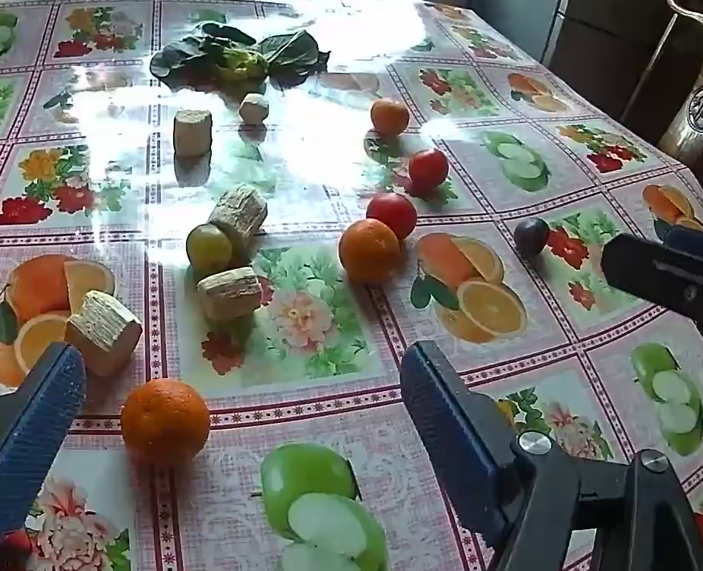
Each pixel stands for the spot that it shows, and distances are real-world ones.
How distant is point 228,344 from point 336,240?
10.5 centimetres

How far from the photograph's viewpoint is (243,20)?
471 millimetres

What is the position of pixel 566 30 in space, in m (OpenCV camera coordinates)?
(0.754, -0.769, 1.250)

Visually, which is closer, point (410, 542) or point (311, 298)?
point (410, 542)

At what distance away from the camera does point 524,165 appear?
0.396m

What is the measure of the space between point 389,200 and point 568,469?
236mm

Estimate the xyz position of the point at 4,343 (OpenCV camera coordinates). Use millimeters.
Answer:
(-172, 36, 189)

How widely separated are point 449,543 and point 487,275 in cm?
17.6

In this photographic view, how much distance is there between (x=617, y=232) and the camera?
351 mm

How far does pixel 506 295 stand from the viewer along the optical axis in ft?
0.980

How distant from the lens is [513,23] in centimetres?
147.4

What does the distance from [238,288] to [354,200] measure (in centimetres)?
13.4

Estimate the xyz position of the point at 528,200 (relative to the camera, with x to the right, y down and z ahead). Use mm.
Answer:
(152, -66, 373)

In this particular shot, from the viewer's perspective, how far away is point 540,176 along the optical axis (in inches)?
15.30

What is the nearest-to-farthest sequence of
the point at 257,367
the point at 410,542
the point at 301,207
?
the point at 410,542 < the point at 257,367 < the point at 301,207

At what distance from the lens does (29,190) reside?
26.2cm

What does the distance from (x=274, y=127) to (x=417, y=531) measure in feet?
1.044

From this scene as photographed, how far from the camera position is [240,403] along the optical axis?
0.209m

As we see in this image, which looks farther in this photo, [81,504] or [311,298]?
[311,298]

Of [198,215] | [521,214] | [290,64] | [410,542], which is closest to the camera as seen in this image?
[410,542]

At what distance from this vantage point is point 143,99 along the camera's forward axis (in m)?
0.363

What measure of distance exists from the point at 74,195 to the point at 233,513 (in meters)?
0.230

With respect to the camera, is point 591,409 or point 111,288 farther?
point 591,409
